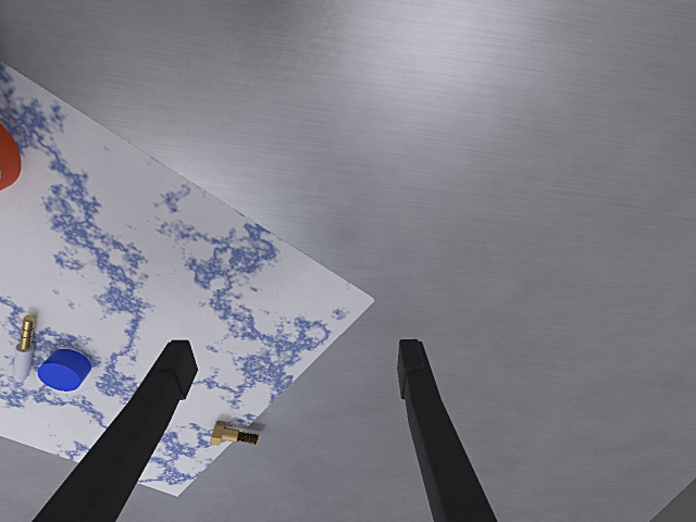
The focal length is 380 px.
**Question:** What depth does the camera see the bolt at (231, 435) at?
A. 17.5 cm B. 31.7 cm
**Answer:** B

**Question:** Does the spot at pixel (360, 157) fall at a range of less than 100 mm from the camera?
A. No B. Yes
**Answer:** A

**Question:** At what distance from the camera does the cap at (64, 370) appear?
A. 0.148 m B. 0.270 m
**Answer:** B

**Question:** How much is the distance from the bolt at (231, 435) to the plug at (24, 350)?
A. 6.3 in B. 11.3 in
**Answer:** A

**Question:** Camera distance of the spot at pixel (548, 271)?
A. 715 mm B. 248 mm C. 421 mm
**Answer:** B

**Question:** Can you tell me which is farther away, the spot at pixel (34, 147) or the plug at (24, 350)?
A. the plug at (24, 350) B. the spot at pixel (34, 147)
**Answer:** A

